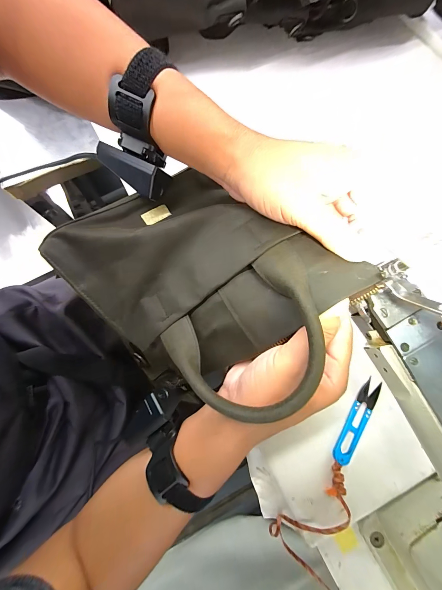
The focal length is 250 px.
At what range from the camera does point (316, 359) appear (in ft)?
0.53

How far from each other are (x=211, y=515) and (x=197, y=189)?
994 millimetres

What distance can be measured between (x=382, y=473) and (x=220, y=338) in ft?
0.83

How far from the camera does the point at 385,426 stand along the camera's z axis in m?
0.30

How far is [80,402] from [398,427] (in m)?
0.43

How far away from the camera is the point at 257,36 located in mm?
421

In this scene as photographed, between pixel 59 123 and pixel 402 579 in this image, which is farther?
pixel 59 123

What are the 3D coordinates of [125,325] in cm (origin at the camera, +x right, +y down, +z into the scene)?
(-9.9, 3.0, 26.0)

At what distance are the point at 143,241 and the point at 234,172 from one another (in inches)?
3.94

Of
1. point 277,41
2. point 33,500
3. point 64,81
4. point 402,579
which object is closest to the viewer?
point 64,81

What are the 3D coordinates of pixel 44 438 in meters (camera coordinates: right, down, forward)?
(-0.242, 0.196, 0.346)

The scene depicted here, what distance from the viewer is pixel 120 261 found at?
23.4 cm

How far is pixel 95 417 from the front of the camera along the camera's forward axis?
1.310 feet

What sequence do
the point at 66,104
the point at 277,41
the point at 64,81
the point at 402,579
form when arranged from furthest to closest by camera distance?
the point at 277,41
the point at 402,579
the point at 66,104
the point at 64,81

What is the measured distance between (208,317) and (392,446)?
0.27 m

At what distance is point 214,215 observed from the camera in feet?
0.75

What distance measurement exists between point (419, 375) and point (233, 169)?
0.666 ft

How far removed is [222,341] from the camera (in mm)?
225

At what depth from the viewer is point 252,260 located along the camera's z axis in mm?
208

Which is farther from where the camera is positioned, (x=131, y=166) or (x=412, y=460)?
(x=412, y=460)

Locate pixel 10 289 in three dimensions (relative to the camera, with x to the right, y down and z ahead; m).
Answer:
(-0.348, -0.010, 0.407)

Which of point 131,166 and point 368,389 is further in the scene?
point 368,389

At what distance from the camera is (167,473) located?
0.22 metres
